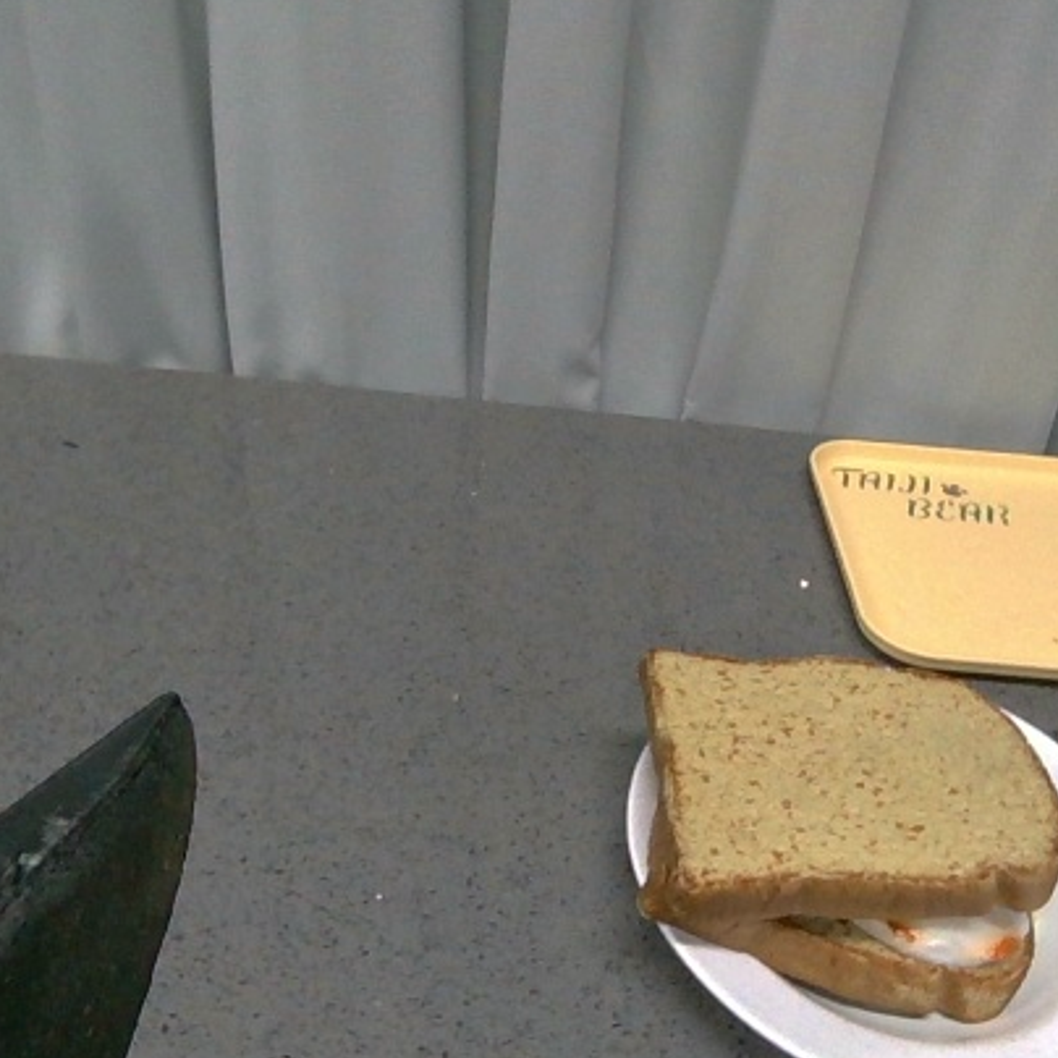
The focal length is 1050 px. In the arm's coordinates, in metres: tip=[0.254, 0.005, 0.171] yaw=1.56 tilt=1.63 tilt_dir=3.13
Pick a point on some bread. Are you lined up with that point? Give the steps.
Bread: pixel (834, 789)
Spot straight below the gripper: below the picture
Gap right in the picture ≈ 0.104 m
Gap up in the picture ≈ 0.203 m
Picture right, in the arm's axes = (cos(yaw), sin(yaw)) = (cos(1.56), sin(1.56)) = (0.011, 1.000)
Picture up, in the arm's axes = (-sin(yaw), cos(yaw)) = (-1.000, 0.011)
Move = gap right · picture right + gap up · picture up = 0.104 · (0.011, 1.000) + 0.203 · (-1.000, 0.011) = (-0.202, 0.106) m
Target = tip + move = (0.254, 0.005) + (-0.202, 0.106) = (0.052, 0.111) m
Distance to move = √((-0.202)² + 0.106²) = 0.228 m
Lined up (within 0.02 m)? 0.228 ≥ 0.02, so no
